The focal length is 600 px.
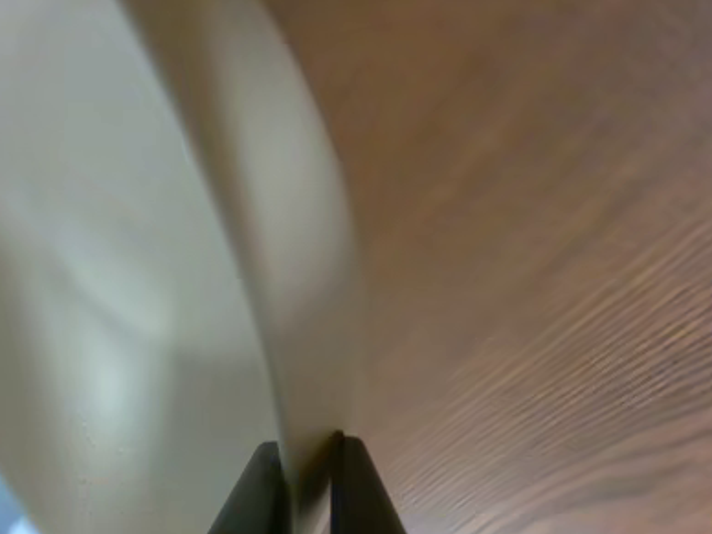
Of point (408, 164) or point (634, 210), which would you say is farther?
point (408, 164)

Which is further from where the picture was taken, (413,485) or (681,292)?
(413,485)

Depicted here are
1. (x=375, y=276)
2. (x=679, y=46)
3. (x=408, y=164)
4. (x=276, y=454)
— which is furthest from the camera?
(x=375, y=276)

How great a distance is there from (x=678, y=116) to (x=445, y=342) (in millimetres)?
119

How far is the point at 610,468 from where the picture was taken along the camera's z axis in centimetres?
25.3

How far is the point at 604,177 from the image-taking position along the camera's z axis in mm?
215

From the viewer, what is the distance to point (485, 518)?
28.4cm

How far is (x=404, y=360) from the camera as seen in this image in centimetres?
27.0

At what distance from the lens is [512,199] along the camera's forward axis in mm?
228

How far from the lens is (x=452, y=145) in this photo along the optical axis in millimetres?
229

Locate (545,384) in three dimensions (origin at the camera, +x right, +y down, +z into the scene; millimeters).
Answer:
(76, 47, 250)

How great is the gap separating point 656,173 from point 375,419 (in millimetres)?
159

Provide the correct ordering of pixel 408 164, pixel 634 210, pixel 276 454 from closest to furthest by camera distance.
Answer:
pixel 276 454
pixel 634 210
pixel 408 164

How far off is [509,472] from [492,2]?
19.3 cm

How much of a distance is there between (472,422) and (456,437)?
0.47 inches

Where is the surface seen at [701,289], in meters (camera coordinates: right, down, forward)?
(0.118, 0.007, 0.217)

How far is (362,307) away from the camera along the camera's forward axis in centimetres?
26.5

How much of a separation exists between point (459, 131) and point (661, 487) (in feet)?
0.527

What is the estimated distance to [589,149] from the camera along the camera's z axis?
0.699 feet

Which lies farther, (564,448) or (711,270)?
(564,448)

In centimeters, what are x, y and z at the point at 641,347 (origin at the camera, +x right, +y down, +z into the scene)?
(10.4, 3.0, 23.1)

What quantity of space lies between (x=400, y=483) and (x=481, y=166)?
160mm

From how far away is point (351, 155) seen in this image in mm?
245
